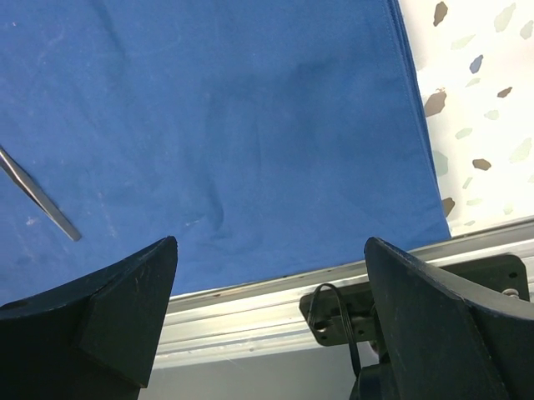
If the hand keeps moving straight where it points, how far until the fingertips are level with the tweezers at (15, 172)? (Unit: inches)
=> It's 5in.
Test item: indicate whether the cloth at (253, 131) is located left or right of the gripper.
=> Left, that's it.
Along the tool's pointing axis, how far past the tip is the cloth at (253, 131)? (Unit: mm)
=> Around 122mm to go.
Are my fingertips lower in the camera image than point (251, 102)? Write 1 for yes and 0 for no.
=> 1.
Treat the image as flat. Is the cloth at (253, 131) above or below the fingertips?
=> The cloth at (253, 131) appears above the fingertips in the image.
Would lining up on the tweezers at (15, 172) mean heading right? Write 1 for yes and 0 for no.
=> 0
